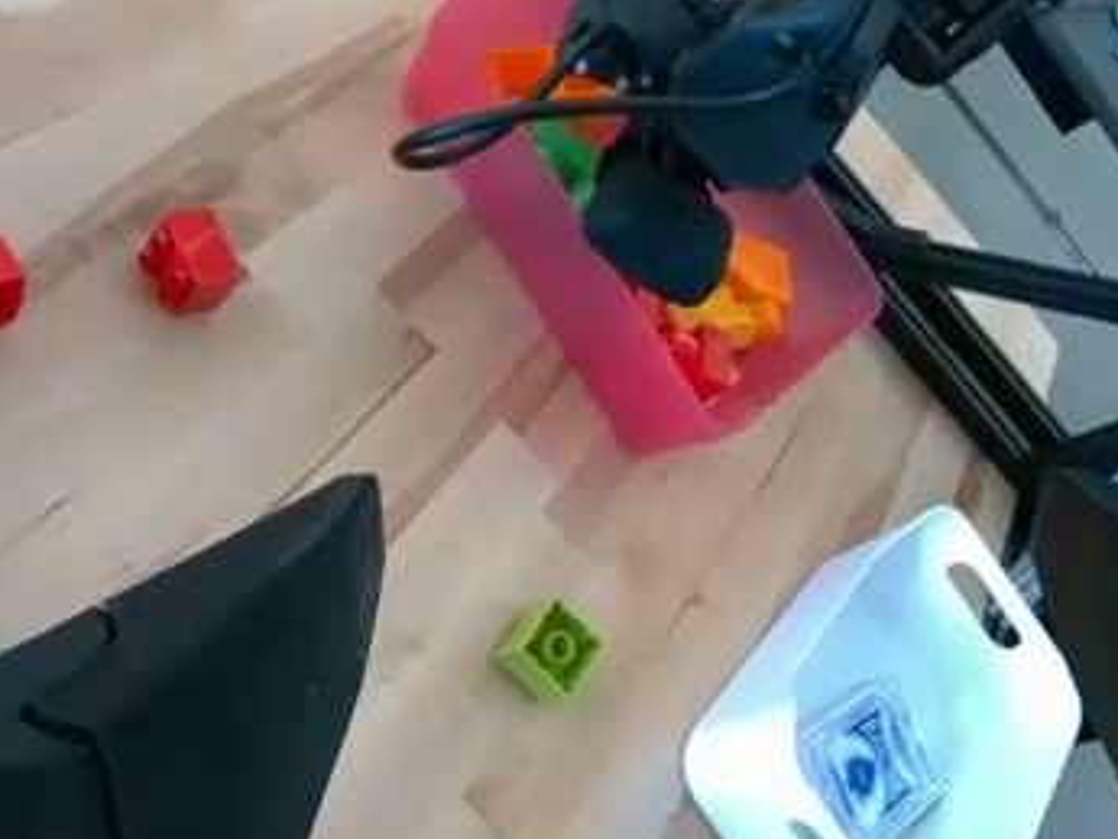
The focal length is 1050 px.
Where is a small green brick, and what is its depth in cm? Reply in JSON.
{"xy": [546, 655], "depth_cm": 43.7}
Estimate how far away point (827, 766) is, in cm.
50.7
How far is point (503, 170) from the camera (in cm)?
51.0
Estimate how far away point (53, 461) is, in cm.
37.3
